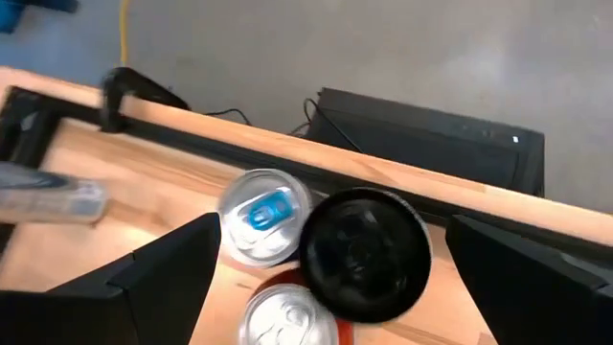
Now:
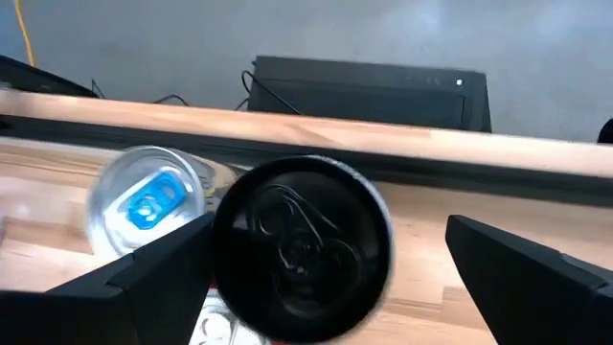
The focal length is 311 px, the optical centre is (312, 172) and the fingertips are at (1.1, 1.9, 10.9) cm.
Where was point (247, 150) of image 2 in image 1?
[317, 176]
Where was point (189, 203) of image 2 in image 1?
[295, 215]
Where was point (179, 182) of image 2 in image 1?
[290, 199]
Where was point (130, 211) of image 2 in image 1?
[248, 215]
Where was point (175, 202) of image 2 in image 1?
[285, 213]
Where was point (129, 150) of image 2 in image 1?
[251, 170]
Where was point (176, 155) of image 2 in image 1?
[289, 179]
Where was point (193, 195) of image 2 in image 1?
[299, 210]
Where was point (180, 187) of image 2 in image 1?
[290, 203]
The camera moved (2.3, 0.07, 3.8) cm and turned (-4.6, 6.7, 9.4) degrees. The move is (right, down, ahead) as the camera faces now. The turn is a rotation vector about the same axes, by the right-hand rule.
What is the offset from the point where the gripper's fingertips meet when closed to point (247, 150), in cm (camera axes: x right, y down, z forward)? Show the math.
Same point in image 1: (317, 176)
Lens distortion: small
Without the rotation = (317, 176) rotated by (4.6, -6.7, -9.4) degrees = (279, 153)
Disparity in x = 279 - 247 = 32 px
Pixels from centre = 279 - 312 = -33 px
Depth = (focal length * move right - pixels from centre * move ahead) / disparity = (311 * 2.3 - (-33) * 3.8) / 32 = (715.3 - (-125.4)) / 32 = 840.7 / 32 = 26.3 cm
Right of the camera = (x - centre x) * depth / focal length = (247 - 312) * 26.3 / 311 = -5.5 cm
Down from the camera = (y - centre y) * depth / focal length = (150 - 172) * 26.3 / 311 = -1.9 cm
From the fingertips = (right, down, depth) - fingertips = (-5.5, -1.9, 26.3) - (1.1, 1.9, 10.9) = (-6.6, -3.8, 15.4) cm
If I closed now, would that point be between the fingertips? no
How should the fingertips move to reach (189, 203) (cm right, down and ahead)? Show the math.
Same point in image 1: (295, 215)
Lens distortion: small
Without the rotation = (295, 215) rotated by (4.6, -6.7, -9.4) degrees = (264, 195)
Disparity in x = 264 - 189 = 75 px
Pixels from centre = 264 - 312 = -48 px
Depth = (focal length * move right - pixels from centre * move ahead) / disparity = (311 * 2.3 - (-48) * 3.8) / 75 = (715.3 - (-182.4)) / 75 = 897.7 / 75 = 12.0 cm
Right of the camera = (x - centre x) * depth / focal length = (189 - 312) * 12.0 / 311 = -4.7 cm
Down from the camera = (y - centre y) * depth / focal length = (203 - 172) * 12.0 / 311 = 1.2 cm
From the fingertips = (right, down, depth) - fingertips = (-4.7, 1.2, 12.0) - (1.1, 1.9, 10.9) = (-5.8, -0.7, 1.1) cm
If I closed now, would that point be between the fingertips? no
